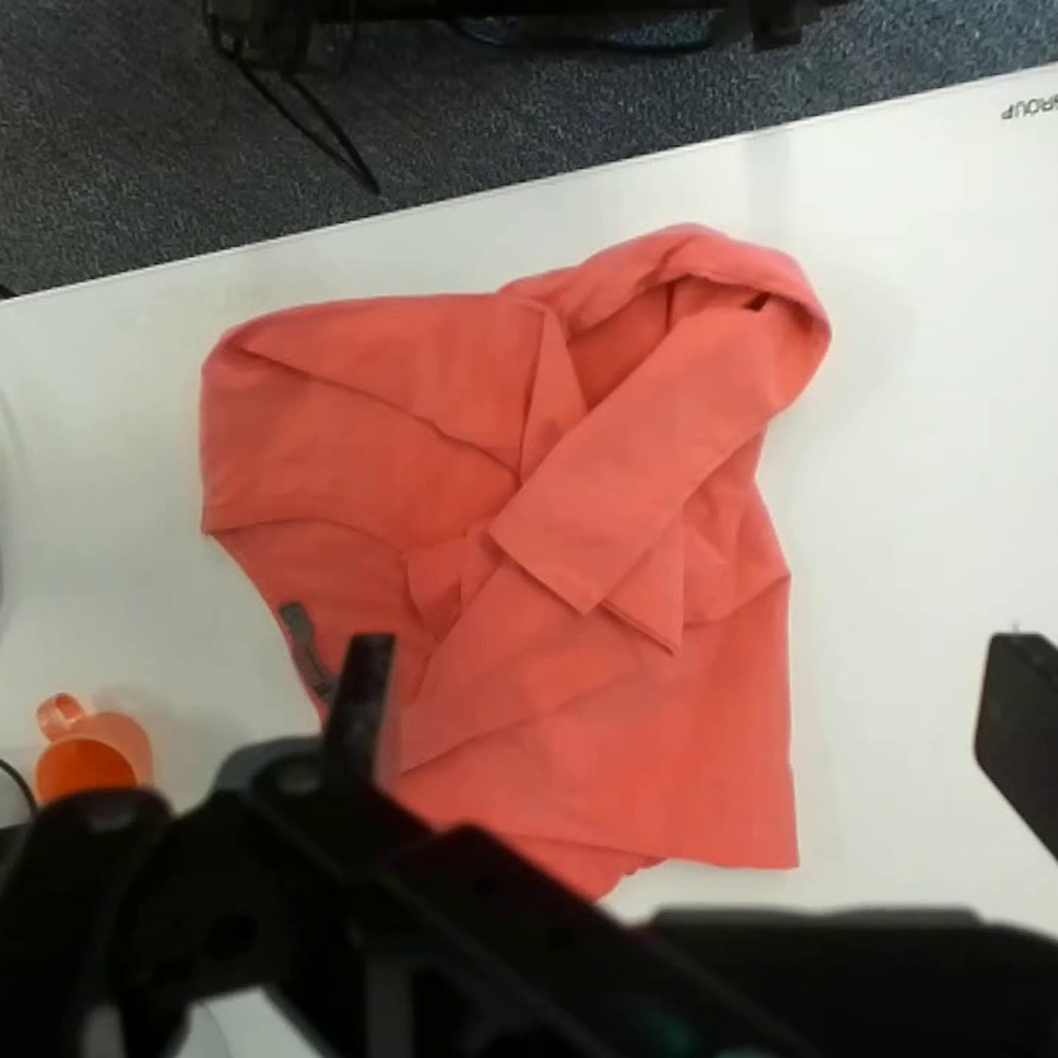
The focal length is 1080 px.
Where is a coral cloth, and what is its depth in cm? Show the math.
Pixel: (481, 450)
Edge pixels: (238, 561), (783, 561)
Span in the image = 783 − 238 = 545 px
Actual span ≈ 29.1 cm
Depth = focal length × actual span ÷ span in the image = 1080 × 29.1 ÷ 545 = 57.7 cm
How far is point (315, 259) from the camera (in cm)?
54.1
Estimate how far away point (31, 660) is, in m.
0.612
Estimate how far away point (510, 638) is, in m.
0.550
